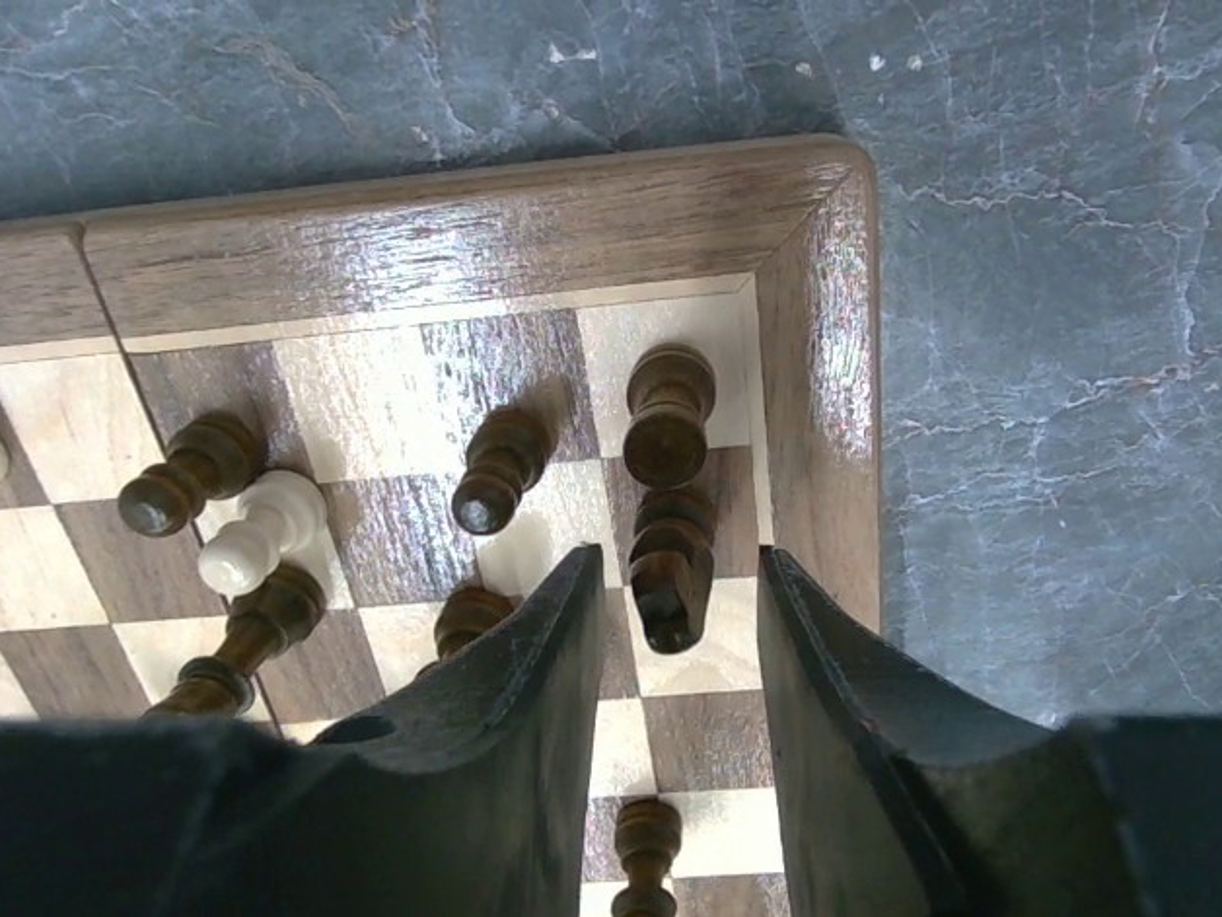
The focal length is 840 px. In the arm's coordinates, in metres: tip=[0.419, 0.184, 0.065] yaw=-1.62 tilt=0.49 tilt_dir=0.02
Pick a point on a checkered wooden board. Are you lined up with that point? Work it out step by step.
Checkered wooden board: at (43, 612)
Going straight down, the gripper lands at: (679, 568)
Offset right in the image ≈ -0.145 m
Offset up in the image ≈ -0.027 m
Image right, in the arm's axes = (cos(yaw), sin(yaw)) = (cos(-1.62), sin(-1.62)) = (-0.049, -0.999)
Image up, in the arm's axes = (-sin(yaw), cos(yaw)) = (0.999, -0.049)
Move = offset right × image right + offset up × image up = -0.145 × (-0.049, -0.999) + (-0.027) × (0.999, -0.049) = (-0.020, 0.146) m
Target = tip + move = (0.419, 0.184) + (-0.020, 0.146) = (0.399, 0.330) m
Distance to move = √((-0.020)² + 0.146²) = 0.147 m
Lined up (within 0.02 m)? 0.147 ≥ 0.02, so no
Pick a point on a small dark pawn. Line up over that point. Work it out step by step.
Small dark pawn: at (216, 452)
Going straight down, the gripper lands at: (679, 568)
Offset right in the image ≈ -0.088 m
Offset up in the image ≈ 0.016 m
Image right, in the arm's axes = (cos(yaw), sin(yaw)) = (cos(-1.62), sin(-1.62)) = (-0.049, -0.999)
Image up, in the arm's axes = (-sin(yaw), cos(yaw)) = (0.999, -0.049)
Move = offset right × image right + offset up × image up = -0.088 × (-0.049, -0.999) + 0.016 × (0.999, -0.049) = (0.020, 0.087) m
Target = tip + move = (0.419, 0.184) + (0.020, 0.087) = (0.439, 0.271) m
Distance to move = √(0.020² + 0.087²) = 0.089 m
Lined up to begin with (within 0.02 m)? 0.089 ≥ 0.02, so no
